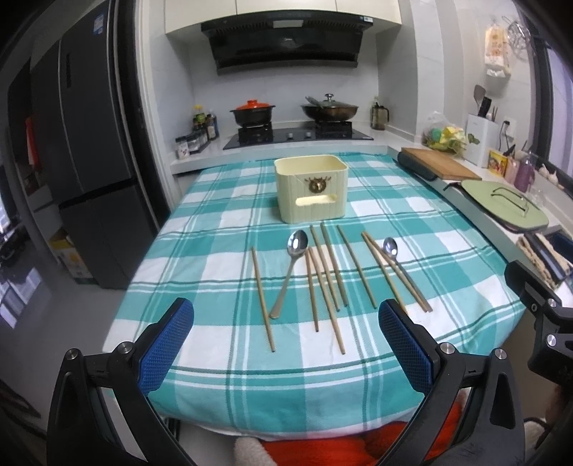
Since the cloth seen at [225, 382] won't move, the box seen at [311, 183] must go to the left in the image to meet it.
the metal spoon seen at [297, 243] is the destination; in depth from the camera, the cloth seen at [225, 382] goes farther
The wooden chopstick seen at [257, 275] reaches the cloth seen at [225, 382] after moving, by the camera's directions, 2.7 centimeters left, 11.7 centimeters down and 15.4 centimeters back.
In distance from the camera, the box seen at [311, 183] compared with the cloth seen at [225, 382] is farther.
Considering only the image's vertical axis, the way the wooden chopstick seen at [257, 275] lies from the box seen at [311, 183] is down.
